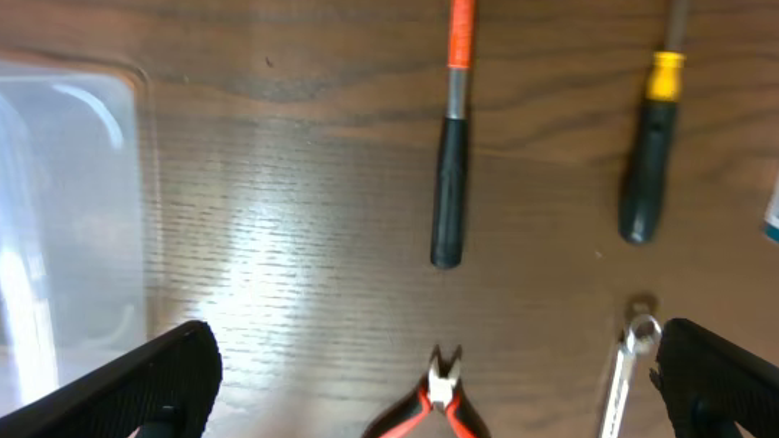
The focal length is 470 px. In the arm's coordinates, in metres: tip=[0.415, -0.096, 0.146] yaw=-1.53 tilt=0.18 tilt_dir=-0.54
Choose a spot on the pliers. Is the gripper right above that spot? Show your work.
Pliers: pixel (438, 392)
Where the gripper would land: (400, 172)
Error right in the image ≈ 0.021 m
Error up in the image ≈ -0.134 m
Image right, in the arm's axes = (cos(yaw), sin(yaw)) = (cos(-1.53), sin(-1.53)) = (0.041, -0.999)
Image up, in the arm's axes = (-sin(yaw), cos(yaw)) = (0.999, 0.041)
Move = error right * image right + error up * image up = 0.021 * (0.041, -0.999) + (-0.134) * (0.999, 0.041) = (-0.133, -0.026) m
Goal = tip + move = (0.415, -0.096) + (-0.133, -0.026) = (0.282, -0.122) m
Length of the move = sqrt((-0.133)^2 + (-0.026)^2) = 0.136 m
Lined up (within 0.02 m)? 0.136 >= 0.02, so no
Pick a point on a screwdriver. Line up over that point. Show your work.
Screwdriver: pixel (645, 173)
Where the gripper would land: (400, 172)
Error right in the image ≈ 0.123 m
Error up in the image ≈ 0.002 m
Image right, in the arm's axes = (cos(yaw), sin(yaw)) = (cos(-1.53), sin(-1.53)) = (0.041, -0.999)
Image up, in the arm's axes = (-sin(yaw), cos(yaw)) = (0.999, 0.041)
Move = error right * image right + error up * image up = 0.123 * (0.041, -0.999) + 0.002 * (0.999, 0.041) = (0.007, -0.123) m
Goal = tip + move = (0.415, -0.096) + (0.007, -0.123) = (0.422, -0.219) m
Length of the move = sqrt(0.007^2 + (-0.123)^2) = 0.123 m
Lined up already (within 0.02 m)? 0.123 >= 0.02, so no
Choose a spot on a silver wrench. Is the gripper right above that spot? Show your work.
Silver wrench: pixel (642, 330)
Where the gripper would land: (400, 172)
Error right in the image ≈ 0.144 m
Error up in the image ≈ -0.099 m
Image right, in the arm's axes = (cos(yaw), sin(yaw)) = (cos(-1.53), sin(-1.53)) = (0.041, -0.999)
Image up, in the arm's axes = (-sin(yaw), cos(yaw)) = (0.999, 0.041)
Move = error right * image right + error up * image up = 0.144 * (0.041, -0.999) + (-0.099) * (0.999, 0.041) = (-0.093, -0.148) m
Goal = tip + move = (0.415, -0.096) + (-0.093, -0.148) = (0.322, -0.244) m
Length of the move = sqrt((-0.093)^2 + (-0.148)^2) = 0.175 m
Lined up (within 0.02 m)? 0.175 >= 0.02, so no
